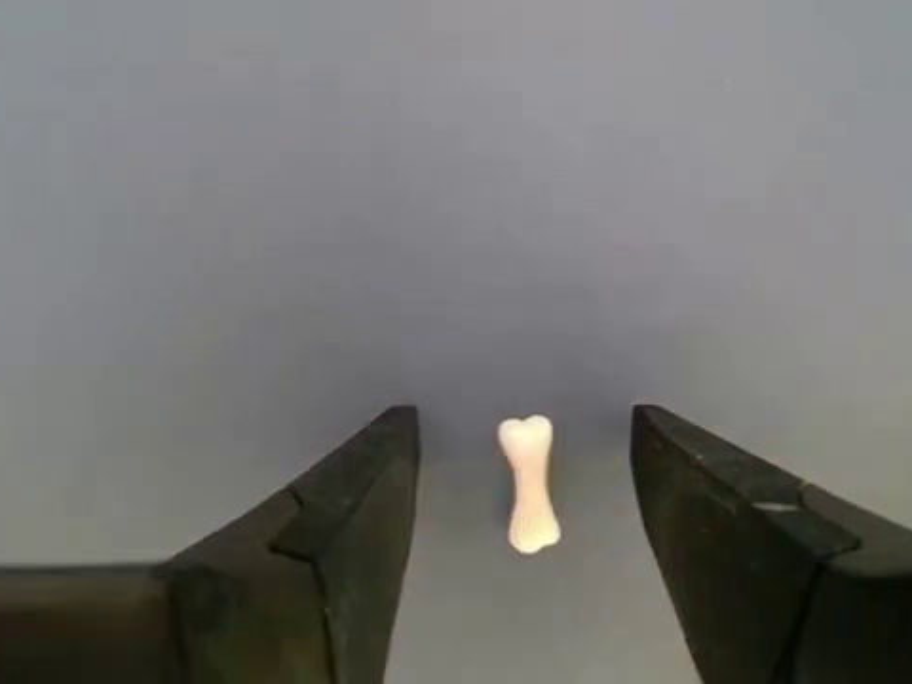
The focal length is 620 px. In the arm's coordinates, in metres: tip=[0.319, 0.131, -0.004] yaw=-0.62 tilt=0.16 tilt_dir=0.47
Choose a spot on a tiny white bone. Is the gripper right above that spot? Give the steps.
Tiny white bone: at (527, 436)
Where the gripper would land: (518, 442)
Error right in the picture ≈ 0.001 m
Error up in the picture ≈ 0.002 m
Picture right, in the arm's axes = (cos(yaw), sin(yaw)) = (cos(-0.62), sin(-0.62)) = (0.814, -0.581)
Picture up, in the arm's axes = (-sin(yaw), cos(yaw)) = (0.581, 0.814)
Move = error right · picture right + error up · picture up = 0.001 · (0.814, -0.581) + 0.002 · (0.581, 0.814) = (0.002, 0.001) m
Goal = tip + move = (0.319, 0.131) + (0.002, 0.001) = (0.321, 0.132) m
Distance to move = √(0.002² + 0.001²) = 0.002 m
Lined up (within 0.02 m)? 0.002 < 0.02, so yes
